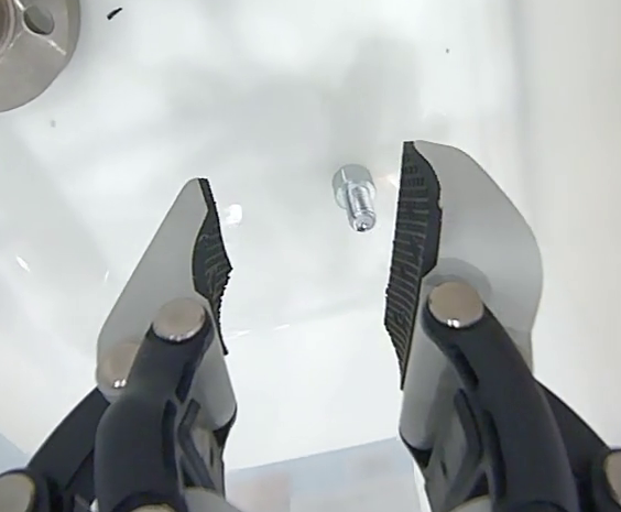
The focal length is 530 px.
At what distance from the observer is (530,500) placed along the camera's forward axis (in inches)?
2.55

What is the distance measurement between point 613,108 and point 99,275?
0.173 metres

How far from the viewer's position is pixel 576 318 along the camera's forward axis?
0.684 ft

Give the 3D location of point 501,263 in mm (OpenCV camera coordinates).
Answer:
(33, 2, 94)

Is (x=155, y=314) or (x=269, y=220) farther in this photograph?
(x=269, y=220)

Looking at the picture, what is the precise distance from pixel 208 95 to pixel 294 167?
0.032 metres

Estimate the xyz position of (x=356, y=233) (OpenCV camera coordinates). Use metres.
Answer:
(0.012, -0.007, 0.175)

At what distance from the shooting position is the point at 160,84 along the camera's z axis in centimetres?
13.8

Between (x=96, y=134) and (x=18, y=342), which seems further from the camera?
(x=18, y=342)

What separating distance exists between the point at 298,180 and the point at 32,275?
0.314 feet

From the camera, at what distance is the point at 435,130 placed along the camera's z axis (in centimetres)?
14.9

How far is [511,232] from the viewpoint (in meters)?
0.095

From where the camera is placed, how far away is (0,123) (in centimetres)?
14.5

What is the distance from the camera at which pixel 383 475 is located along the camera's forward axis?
153mm

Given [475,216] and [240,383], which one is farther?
[240,383]

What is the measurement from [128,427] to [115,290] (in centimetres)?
12.2

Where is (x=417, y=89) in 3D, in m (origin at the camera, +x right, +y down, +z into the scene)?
(0.027, -0.046, 0.140)

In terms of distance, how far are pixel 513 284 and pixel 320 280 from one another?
0.332 ft

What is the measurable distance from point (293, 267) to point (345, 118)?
0.194ft

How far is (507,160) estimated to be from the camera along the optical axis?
15.7 cm

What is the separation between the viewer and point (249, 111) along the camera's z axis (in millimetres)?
144

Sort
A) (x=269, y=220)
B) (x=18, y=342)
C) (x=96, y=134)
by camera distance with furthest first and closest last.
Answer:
1. (x=18, y=342)
2. (x=269, y=220)
3. (x=96, y=134)

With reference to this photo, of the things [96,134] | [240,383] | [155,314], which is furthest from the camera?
[240,383]
